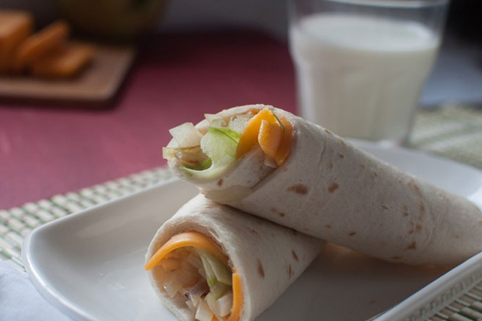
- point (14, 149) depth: 22.6 inches
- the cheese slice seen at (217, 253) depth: 15.9 inches
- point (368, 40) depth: 23.2 inches
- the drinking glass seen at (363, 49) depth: 23.0 inches
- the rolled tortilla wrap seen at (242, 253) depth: 15.7 inches
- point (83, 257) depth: 16.8 inches
